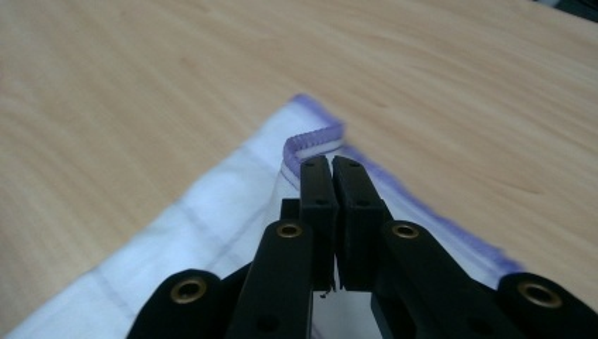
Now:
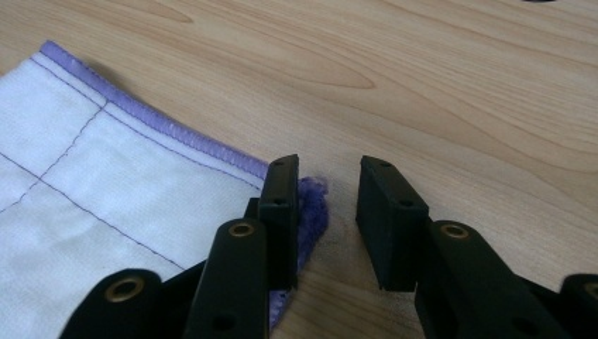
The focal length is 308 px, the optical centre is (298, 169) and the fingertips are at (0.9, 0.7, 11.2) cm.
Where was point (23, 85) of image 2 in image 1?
[280, 120]
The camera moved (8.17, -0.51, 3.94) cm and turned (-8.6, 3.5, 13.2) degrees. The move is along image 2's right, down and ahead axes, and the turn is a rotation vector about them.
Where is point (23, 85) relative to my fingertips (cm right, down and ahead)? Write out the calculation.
Match in image 1: (280, 120)
Lens distortion: small
Without the rotation = (280, 120) rotated by (8.6, -3.5, -13.2) degrees = (244, 79)
Shift in x = 244 - 23 = 221 px
Pixels from centre = 244 - 298 = -54 px
Depth = (focal length * move right - pixels from centre * move ahead) / shift = (308 * 8.17 - (-54) * 3.94) / 221 = (2516.36 - (-212.76)) / 221 = 2729.12 / 221 = 12.3 cm
Right of the camera = (x - centre x) * depth / focal length = (23 - 298) * 12.3 / 308 = -11.0 cm
Down from the camera = (y - centre y) * depth / focal length = (85 - 169) * 12.3 / 308 = -3.4 cm
From the fingertips = (right, down, depth) - fingertips = (-11.0, -3.4, 12.3) - (0.9, 0.7, 11.2) = (-11.9, -4.1, 1.1) cm
Is that point where the fingertips would close? no
